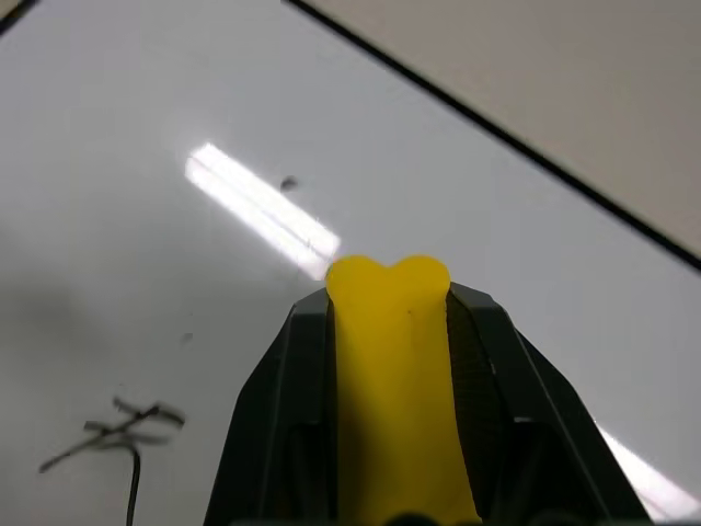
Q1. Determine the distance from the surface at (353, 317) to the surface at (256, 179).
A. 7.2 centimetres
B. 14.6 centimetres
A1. A

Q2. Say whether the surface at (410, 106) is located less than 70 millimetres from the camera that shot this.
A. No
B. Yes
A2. A

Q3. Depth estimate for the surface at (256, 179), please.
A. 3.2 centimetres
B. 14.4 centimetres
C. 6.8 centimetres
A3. B

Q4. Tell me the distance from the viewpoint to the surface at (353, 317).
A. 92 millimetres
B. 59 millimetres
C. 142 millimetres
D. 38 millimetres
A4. A

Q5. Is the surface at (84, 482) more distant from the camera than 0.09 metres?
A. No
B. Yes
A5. B

